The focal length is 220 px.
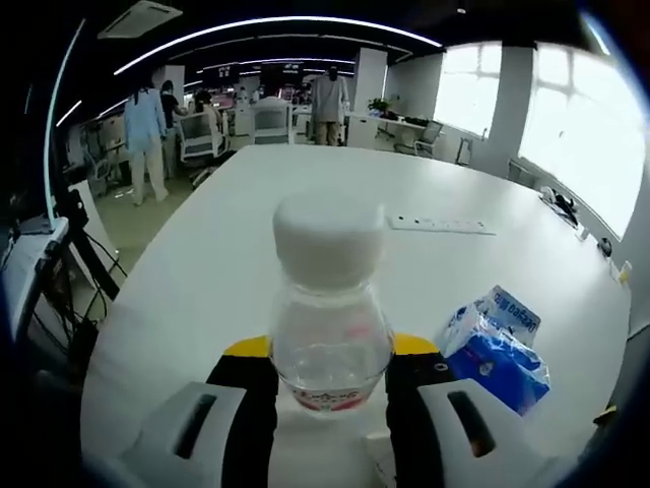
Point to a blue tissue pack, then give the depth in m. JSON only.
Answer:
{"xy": [495, 346], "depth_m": 0.130}

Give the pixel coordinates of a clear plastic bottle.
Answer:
(329, 342)

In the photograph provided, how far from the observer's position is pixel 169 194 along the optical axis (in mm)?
2103

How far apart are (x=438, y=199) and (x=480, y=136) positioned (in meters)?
3.290

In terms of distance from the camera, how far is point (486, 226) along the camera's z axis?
434mm

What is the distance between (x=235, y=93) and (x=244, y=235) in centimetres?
325.1

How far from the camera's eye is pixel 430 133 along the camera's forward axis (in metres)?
2.658

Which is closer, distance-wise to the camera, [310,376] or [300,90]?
[310,376]

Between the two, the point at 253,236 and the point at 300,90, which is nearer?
the point at 253,236

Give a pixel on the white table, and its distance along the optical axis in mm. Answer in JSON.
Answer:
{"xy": [203, 264], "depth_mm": 273}

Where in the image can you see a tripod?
[85, 254]

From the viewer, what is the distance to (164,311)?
20.0 cm

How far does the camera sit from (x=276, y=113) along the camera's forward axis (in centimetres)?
196.5

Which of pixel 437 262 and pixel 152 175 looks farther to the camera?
pixel 152 175

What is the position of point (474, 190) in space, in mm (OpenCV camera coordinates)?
(522, -189, 641)

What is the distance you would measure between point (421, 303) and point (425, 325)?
0.034 m

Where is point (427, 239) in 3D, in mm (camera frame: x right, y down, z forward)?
(174, -5, 365)

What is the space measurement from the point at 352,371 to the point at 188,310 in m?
0.233

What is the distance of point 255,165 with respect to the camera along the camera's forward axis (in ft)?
2.015

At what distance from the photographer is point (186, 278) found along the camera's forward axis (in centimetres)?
24.9

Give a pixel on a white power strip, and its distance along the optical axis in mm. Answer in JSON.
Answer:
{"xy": [442, 225], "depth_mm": 409}

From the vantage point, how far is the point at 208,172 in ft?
7.486
